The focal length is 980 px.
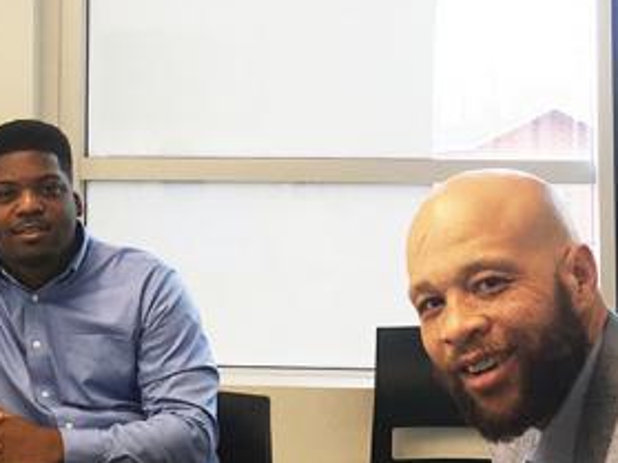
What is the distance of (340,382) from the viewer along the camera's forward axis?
3208mm

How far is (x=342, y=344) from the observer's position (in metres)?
3.36

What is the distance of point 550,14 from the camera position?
11.0 feet

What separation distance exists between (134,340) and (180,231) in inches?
45.4

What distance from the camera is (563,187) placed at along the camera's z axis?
333 centimetres

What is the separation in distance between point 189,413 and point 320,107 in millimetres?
1556

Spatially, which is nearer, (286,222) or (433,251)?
(433,251)

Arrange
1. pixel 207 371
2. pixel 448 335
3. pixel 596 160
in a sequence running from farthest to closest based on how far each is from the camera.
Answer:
pixel 596 160
pixel 207 371
pixel 448 335

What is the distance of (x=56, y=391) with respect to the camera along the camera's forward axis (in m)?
2.13

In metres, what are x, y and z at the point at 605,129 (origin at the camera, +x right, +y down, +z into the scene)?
(0.91, -0.32, 3.21)

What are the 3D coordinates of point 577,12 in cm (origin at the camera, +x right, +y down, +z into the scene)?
(86, -72, 336)

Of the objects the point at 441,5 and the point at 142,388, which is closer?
the point at 142,388

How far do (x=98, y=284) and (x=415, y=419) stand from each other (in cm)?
120

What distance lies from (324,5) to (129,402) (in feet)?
5.48

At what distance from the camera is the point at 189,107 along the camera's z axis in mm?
3301

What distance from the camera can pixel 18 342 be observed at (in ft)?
7.02

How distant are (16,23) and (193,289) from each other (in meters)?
1.06

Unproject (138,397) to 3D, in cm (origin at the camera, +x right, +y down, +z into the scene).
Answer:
(-39, 38, 221)

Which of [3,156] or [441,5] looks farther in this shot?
[441,5]

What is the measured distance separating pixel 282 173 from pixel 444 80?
24.4 inches

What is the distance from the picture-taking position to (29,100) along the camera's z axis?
3.05m

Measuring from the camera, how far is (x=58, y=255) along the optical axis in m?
2.20

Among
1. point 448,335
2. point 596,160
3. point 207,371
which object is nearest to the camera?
point 448,335
